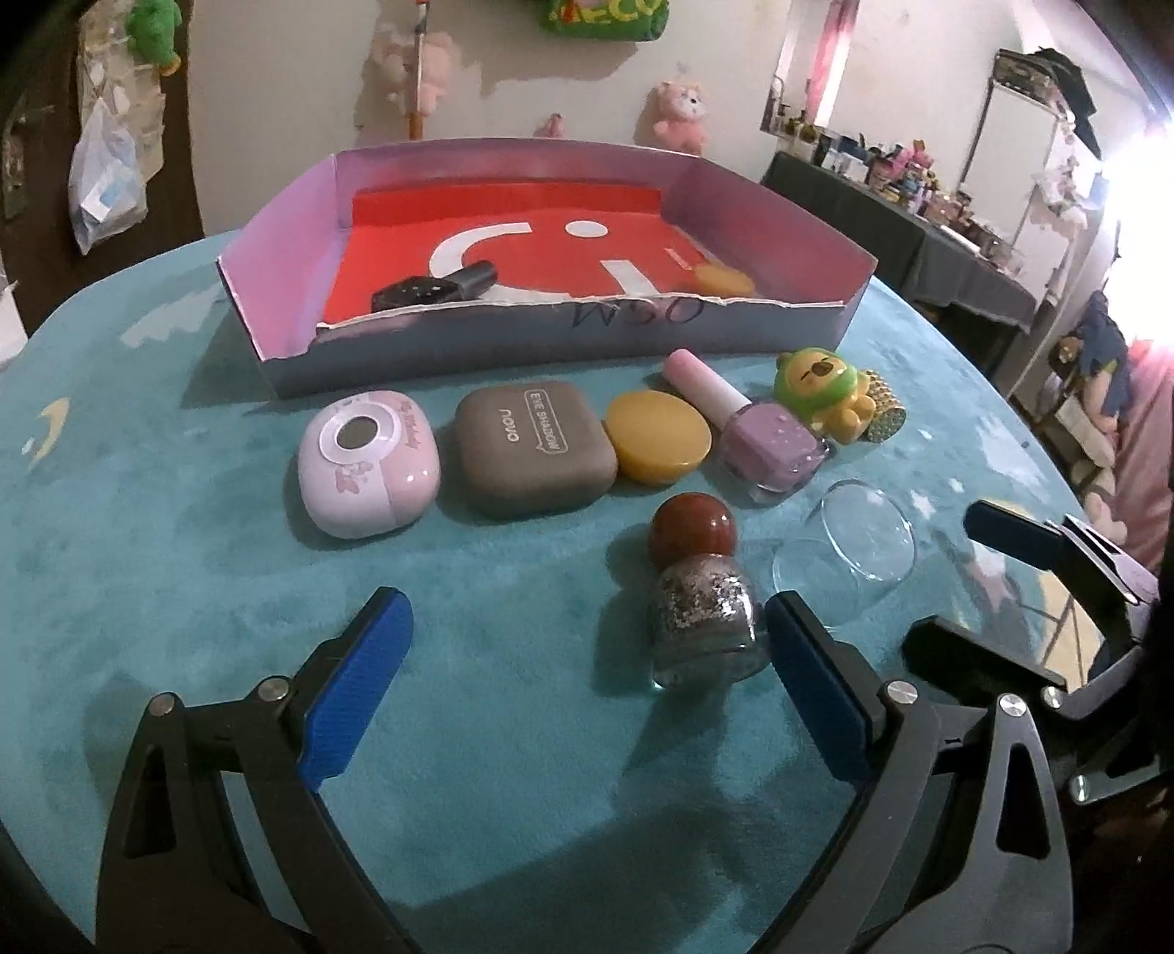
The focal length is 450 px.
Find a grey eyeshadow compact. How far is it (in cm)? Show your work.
Location: (536, 450)
Opposite edges: (459, 458), (607, 438)
Apparent size = √((607 - 459)² + (458 - 438)²) = 149 px
Physical size ≈ 4.7 cm
Distance from the camera = focal length × physical size / apparent size = 450 × 4.7 / 149 = 14.2 cm
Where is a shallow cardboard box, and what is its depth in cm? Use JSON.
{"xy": [558, 346], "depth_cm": 18.2}
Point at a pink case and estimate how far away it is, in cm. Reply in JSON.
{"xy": [367, 463], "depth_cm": 11.8}
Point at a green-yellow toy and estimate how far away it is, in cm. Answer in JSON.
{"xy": [822, 393], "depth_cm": 16.8}
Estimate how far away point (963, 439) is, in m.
0.216
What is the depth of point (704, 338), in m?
0.203
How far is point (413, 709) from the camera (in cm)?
9.7
